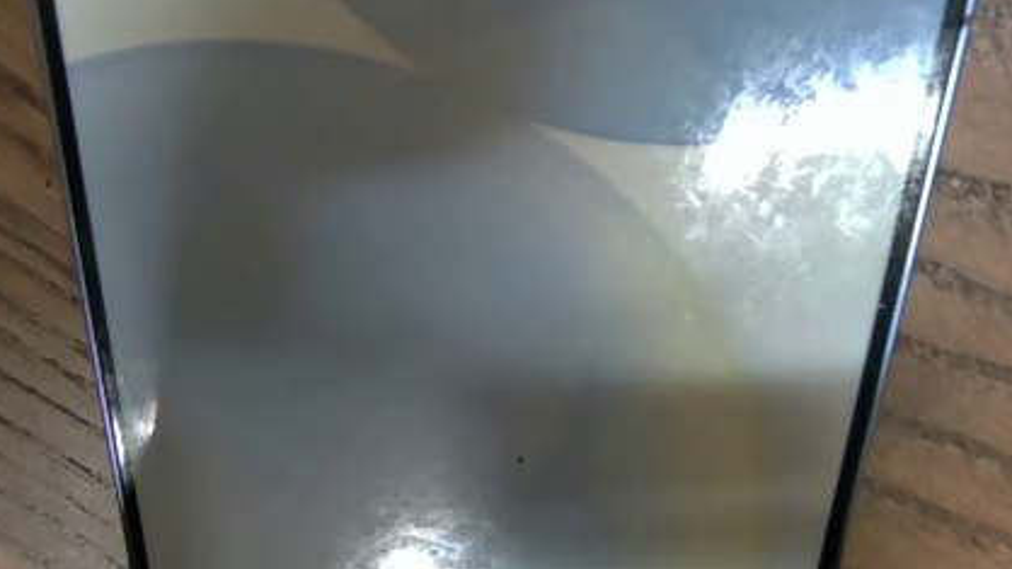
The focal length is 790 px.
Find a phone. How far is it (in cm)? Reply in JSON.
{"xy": [499, 158], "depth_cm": 6.9}
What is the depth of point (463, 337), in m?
0.075
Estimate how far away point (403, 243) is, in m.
0.071
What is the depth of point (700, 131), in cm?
6.8
